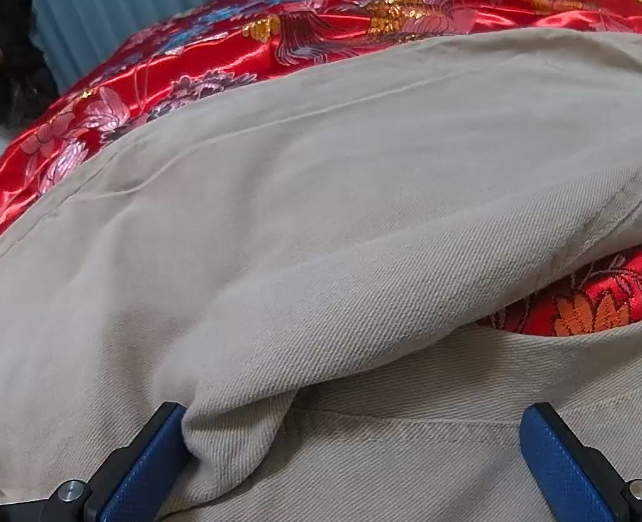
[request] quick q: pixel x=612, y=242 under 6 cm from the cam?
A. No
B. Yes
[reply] A. No
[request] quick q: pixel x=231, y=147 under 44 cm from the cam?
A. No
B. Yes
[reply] B. Yes
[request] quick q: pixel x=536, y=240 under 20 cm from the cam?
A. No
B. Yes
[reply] B. Yes
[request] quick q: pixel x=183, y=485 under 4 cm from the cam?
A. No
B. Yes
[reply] A. No
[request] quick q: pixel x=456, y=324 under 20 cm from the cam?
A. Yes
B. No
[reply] A. Yes
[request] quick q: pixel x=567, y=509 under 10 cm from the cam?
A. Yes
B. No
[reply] A. Yes
